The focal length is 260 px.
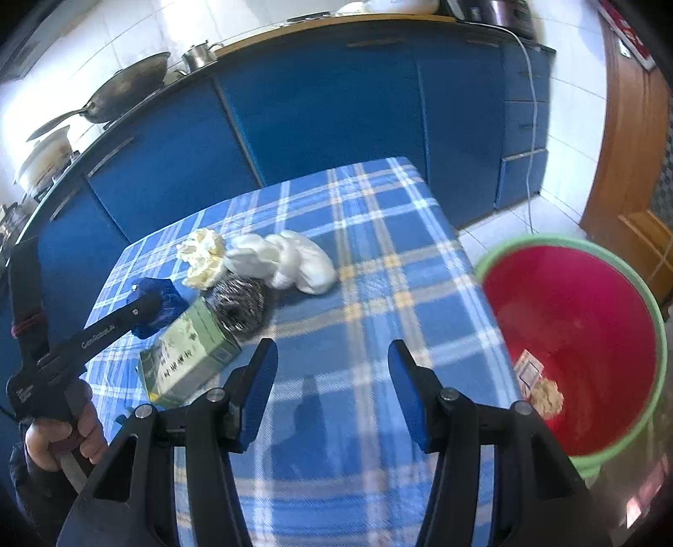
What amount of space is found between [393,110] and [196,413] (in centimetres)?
69.1

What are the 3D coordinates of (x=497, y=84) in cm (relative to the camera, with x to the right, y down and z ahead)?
(53.7, -63.6, 53.4)

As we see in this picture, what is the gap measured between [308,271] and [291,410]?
0.098m

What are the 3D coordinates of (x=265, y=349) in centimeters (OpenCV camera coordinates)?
(-3.1, 3.3, 11.2)

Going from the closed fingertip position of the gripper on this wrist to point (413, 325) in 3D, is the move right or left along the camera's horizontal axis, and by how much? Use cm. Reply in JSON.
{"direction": "right", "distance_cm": 5.2}

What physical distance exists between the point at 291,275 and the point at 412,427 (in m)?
0.135

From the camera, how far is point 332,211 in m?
0.276

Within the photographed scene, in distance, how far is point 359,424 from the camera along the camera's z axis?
133mm

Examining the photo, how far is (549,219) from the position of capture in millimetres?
869

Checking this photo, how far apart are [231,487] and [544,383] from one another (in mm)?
443

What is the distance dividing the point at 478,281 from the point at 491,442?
134 mm

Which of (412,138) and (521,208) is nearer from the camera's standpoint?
(412,138)

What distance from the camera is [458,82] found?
0.515 metres

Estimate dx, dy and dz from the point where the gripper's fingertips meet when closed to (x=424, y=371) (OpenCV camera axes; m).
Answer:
(0.034, -0.001, -0.038)

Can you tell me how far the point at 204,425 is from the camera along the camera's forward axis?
6.0 cm

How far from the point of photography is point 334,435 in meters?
0.132

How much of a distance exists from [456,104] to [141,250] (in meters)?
0.867

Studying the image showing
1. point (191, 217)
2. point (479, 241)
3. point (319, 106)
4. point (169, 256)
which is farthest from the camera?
point (479, 241)

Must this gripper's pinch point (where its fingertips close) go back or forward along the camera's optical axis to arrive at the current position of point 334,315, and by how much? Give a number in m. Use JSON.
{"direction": "forward", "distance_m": 0.059}

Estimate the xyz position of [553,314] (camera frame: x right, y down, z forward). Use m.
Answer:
(0.305, 0.050, 0.259)

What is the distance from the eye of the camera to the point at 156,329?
199 millimetres

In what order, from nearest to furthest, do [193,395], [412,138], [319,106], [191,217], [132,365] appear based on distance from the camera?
1. [193,395]
2. [132,365]
3. [191,217]
4. [319,106]
5. [412,138]

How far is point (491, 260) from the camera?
0.696 feet

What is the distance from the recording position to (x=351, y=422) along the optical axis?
135 millimetres

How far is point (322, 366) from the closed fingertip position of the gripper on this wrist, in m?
0.042

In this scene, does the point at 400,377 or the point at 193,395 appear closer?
the point at 400,377

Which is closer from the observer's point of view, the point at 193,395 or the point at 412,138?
the point at 193,395
